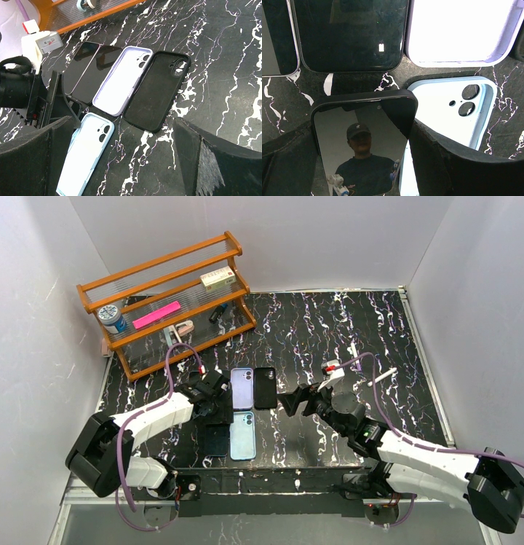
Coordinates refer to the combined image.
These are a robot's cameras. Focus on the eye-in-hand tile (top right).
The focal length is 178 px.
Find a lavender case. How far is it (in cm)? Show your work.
Position in the image: (463, 32)
Opposite edges: (406, 33), (517, 33)
Size in the image = 517 − 406 = 111 px
Actual size ≈ 7.8 cm
Distance = focal length × actual size ÷ size in the image = 178 × 7.8 ÷ 111 = 12.5 cm
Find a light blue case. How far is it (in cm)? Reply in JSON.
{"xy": [451, 114], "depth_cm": 16.1}
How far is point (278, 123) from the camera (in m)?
0.151
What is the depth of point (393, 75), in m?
0.140
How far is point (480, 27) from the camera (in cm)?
12.3
